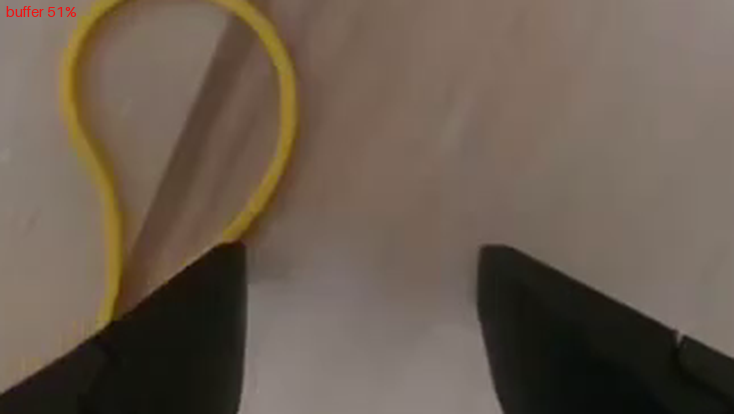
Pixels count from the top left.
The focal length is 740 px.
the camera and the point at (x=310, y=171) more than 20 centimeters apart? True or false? false
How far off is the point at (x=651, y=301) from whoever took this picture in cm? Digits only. 11.5
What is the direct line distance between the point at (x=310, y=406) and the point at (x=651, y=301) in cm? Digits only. 5.5
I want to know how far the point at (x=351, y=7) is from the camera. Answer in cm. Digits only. 10.1
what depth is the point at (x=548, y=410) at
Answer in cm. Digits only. 8.7
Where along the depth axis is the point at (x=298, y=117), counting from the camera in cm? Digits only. 10.6
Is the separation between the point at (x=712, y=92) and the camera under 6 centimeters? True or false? false
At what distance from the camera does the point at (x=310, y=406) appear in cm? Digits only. 12.2
